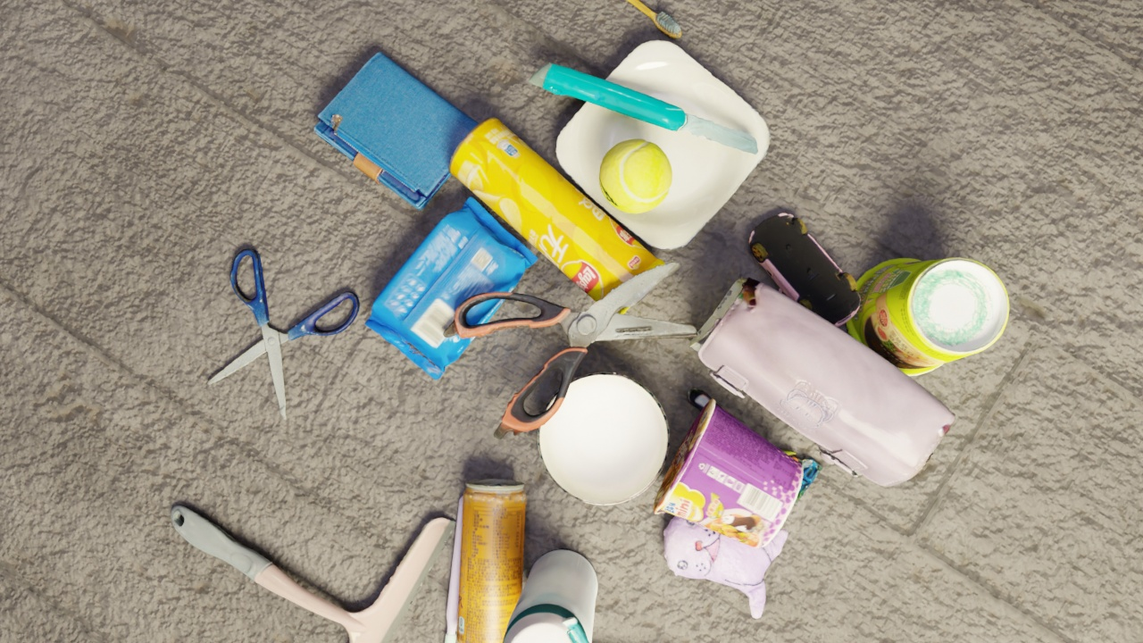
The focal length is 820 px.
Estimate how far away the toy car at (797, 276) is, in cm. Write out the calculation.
Opposite edges: (760, 221), (848, 320)
Actual span across the line of sight ≈ 12.3 cm
Span in the image = sqrt((848 - 760)^2 + (320 - 221)^2) = 132 px
Distance from the camera = focal length * actual span / span in the image = 820 * 12.3 / 132 = 76.4 cm
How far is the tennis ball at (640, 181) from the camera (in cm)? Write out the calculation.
Opposite edges: (635, 139), (635, 214)
Actual span across the line of sight ≈ 6.7 cm
Span in the image = 214 - 139 = 75 px
Distance from the camera = focal length * actual span / span in the image = 820 * 6.7 / 75 = 73.3 cm
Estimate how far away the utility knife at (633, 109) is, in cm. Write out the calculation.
Opposite edges: (536, 72), (757, 142)
Actual span across the line of sight ≈ 21.5 cm
Span in the image = sqrt((757 - 536)^2 + (142 - 72)^2) = 232 px
Distance from the camera = focal length * actual span / span in the image = 820 * 21.5 / 232 = 76.0 cm
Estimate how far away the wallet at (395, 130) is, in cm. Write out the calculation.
Opposite edges: (337, 94), (449, 176)
Actual span across the line of sight ≈ 13.5 cm
Span in the image = sqrt((449 - 337)^2 + (176 - 94)^2) = 139 px
Distance from the camera = focal length * actual span / span in the image = 820 * 13.5 / 139 = 79.6 cm
